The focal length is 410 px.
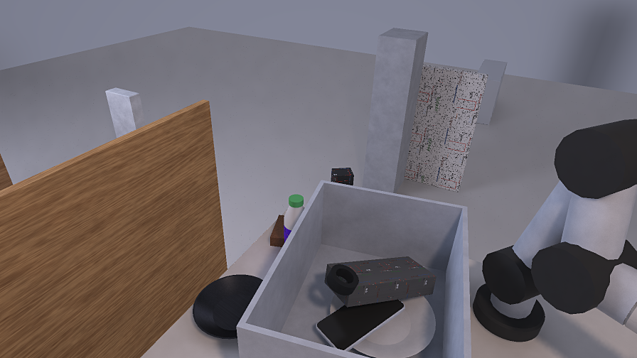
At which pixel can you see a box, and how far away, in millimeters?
(386,280), 722 millimeters

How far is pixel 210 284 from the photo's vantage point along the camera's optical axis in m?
0.80

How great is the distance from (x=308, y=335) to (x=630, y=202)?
1.741 ft

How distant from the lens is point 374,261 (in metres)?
0.80

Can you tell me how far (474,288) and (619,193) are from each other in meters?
0.39

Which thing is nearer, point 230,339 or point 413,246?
point 230,339

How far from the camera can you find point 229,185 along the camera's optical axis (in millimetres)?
2422

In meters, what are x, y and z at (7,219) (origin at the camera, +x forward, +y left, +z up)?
(0.686, 0.523, -0.067)

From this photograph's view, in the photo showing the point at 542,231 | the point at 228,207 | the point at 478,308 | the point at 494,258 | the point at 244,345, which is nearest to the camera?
the point at 244,345

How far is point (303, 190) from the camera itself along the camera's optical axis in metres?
2.40

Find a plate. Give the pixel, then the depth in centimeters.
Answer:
[224, 305], 78.2 centimeters

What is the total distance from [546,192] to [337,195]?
6.866 ft

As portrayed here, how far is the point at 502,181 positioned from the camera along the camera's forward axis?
8.419 feet

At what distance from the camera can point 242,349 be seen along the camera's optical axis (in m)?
0.56

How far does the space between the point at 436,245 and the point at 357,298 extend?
25.1cm

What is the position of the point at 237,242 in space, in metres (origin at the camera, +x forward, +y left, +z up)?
(1.977, 0.391, -0.308)

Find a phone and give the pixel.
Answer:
(357, 322)

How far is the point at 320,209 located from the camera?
2.868 ft

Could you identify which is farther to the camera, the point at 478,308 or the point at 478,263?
the point at 478,263

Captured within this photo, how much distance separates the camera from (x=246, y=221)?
6.970ft
